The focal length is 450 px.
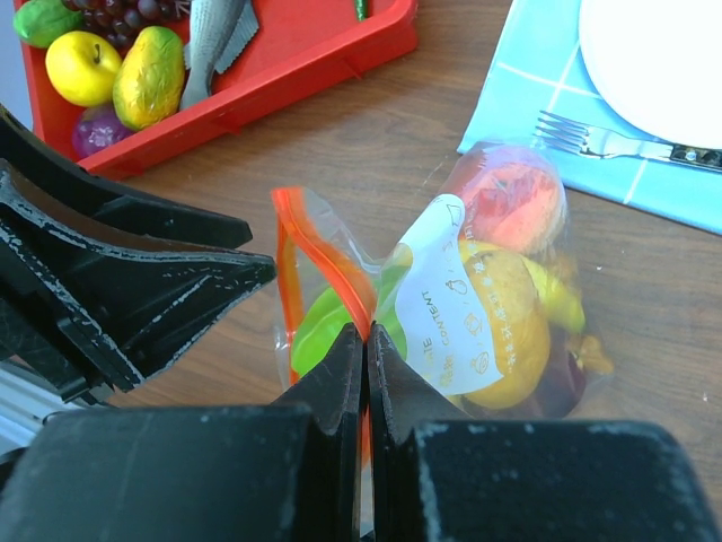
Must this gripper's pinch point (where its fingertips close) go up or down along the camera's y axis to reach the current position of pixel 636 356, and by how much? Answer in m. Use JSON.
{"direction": "down", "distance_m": 0.043}

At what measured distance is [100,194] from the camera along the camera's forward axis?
190 millimetres

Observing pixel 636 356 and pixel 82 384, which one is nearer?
pixel 82 384

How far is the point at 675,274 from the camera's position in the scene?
332mm

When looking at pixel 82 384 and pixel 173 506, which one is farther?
pixel 82 384

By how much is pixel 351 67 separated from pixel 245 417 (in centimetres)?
41.2

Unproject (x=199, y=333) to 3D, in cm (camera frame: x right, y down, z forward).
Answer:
(-7.8, 2.5, 20.2)

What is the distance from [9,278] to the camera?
145mm

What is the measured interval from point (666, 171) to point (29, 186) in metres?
0.384

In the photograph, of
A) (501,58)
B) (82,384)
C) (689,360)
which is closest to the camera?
(82,384)

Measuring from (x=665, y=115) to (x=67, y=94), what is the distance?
0.584 metres

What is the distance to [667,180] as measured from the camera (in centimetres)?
32.9

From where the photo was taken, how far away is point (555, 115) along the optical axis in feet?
1.167

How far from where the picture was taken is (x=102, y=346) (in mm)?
168

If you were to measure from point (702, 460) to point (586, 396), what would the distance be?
3.48 inches

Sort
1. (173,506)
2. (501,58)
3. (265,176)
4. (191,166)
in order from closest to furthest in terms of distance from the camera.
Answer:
(173,506) → (501,58) → (265,176) → (191,166)

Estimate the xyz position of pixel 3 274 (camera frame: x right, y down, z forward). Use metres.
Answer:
(-0.120, -0.001, 0.143)

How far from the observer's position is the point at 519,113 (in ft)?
1.206

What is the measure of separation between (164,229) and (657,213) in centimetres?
33.9

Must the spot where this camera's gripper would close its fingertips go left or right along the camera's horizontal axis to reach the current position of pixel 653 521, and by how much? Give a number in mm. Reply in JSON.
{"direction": "right", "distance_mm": 20}

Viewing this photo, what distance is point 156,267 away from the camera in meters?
0.175

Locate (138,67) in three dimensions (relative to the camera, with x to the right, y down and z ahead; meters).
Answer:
(-0.236, -0.214, 0.446)

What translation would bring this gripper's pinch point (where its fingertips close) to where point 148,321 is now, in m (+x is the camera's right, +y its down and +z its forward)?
(-0.092, 0.000, 0.036)

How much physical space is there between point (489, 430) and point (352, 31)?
37.2cm

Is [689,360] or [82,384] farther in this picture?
[689,360]

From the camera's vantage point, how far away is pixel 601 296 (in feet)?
1.149

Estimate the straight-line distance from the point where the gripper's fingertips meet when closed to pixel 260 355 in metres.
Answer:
0.347
